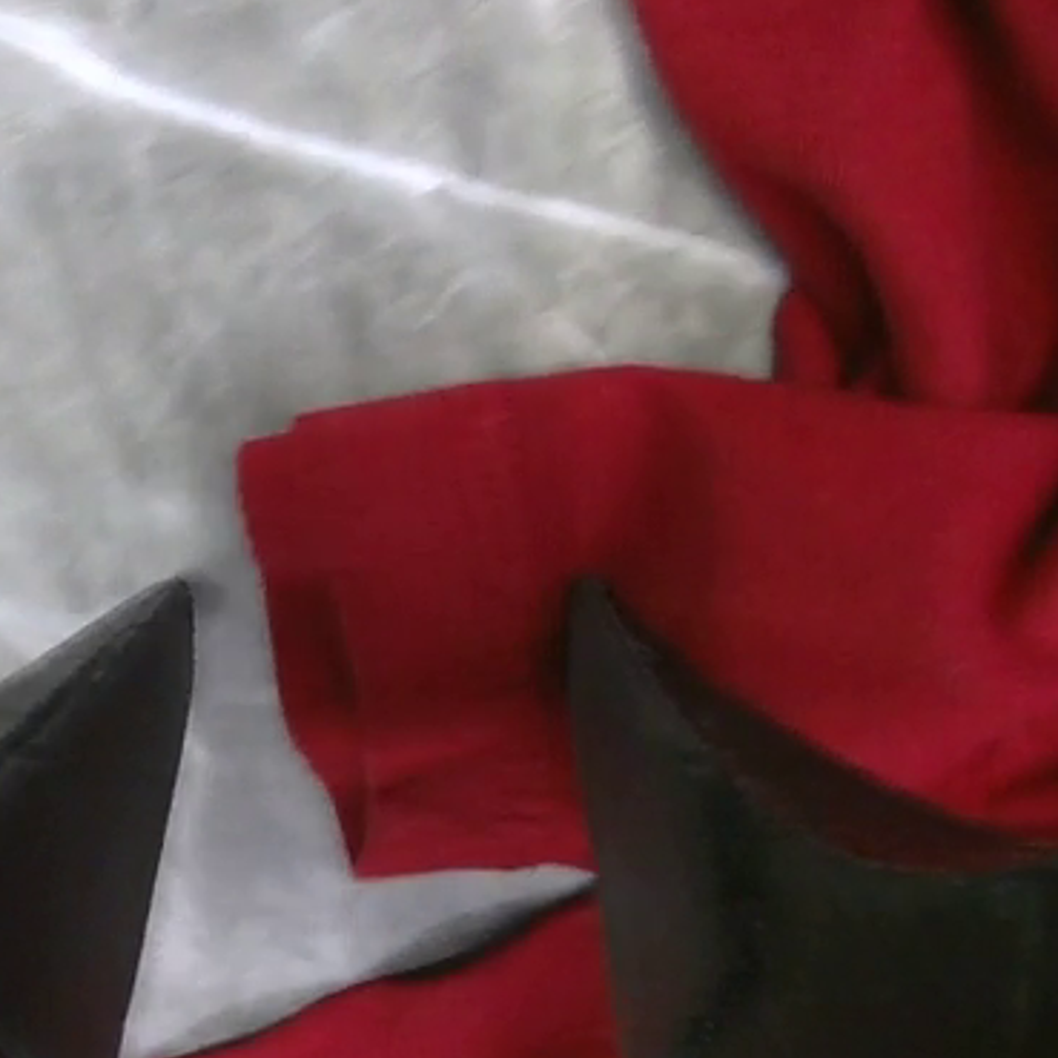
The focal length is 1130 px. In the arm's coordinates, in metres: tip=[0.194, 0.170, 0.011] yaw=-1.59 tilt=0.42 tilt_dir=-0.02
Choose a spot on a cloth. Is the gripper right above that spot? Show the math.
Cloth: pixel (982, 32)
Going straight down, the gripper lands at: (374, 610)
Gap right in the picture ≈ 0.066 m
Gap up in the picture ≈ 0.071 m
Picture right, in the arm's axes = (cos(yaw), sin(yaw)) = (cos(-1.59), sin(-1.59)) = (-0.019, -1.000)
Picture up, in the arm's axes = (-sin(yaw), cos(yaw)) = (1.000, -0.019)
Move = gap right × picture right + gap up × picture up = 0.066 × (-0.019, -1.000) + 0.071 × (1.000, -0.019) = (0.070, -0.067) m
Goal = tip + move = (0.194, 0.170) + (0.070, -0.067) = (0.264, 0.103) m
Length of the move = √(0.070² + (-0.067)²) = 0.097 m
Lined up (within 0.02 m)? 0.097 ≥ 0.02, so no
